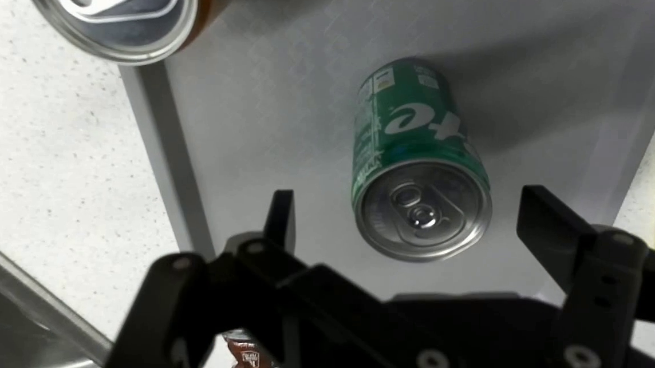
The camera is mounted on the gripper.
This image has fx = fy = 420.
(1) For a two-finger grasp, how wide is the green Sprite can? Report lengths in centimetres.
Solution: 5.1
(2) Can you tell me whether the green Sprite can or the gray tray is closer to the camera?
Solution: green Sprite can
